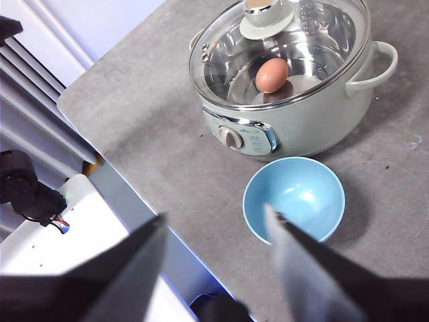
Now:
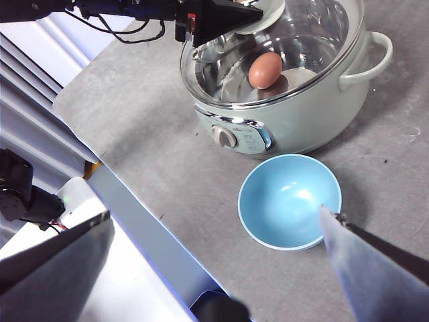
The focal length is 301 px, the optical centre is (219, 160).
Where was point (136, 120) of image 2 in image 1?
[141, 120]
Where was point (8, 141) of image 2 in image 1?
[9, 140]
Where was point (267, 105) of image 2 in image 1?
[273, 108]
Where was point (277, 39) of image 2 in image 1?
[285, 45]
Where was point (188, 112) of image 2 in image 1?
[193, 114]
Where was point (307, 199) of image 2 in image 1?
[310, 202]
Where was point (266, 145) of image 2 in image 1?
[272, 148]
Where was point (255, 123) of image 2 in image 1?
[262, 125]
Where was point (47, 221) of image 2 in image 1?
[48, 217]
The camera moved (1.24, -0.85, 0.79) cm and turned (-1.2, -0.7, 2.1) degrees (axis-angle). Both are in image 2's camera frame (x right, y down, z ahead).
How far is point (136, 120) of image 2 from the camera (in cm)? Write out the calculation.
Same point in image 1: (141, 120)
Lens distortion: small
Without the rotation = (141, 120) rotated by (1.2, 0.7, -2.1) degrees = (143, 117)
Disparity in x = 143 − 136 = 7 px, too small to triangulate
Depth by eye ≈ 62.3 cm
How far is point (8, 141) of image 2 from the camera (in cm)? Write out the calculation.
Same point in image 1: (9, 140)
Lens distortion: small
Without the rotation = (9, 140) rotated by (1.2, 0.7, -2.1) degrees = (13, 141)
Disparity in x = 13 − 8 = 5 px, too small to triangulate
Depth by eye ≈ 133.1 cm
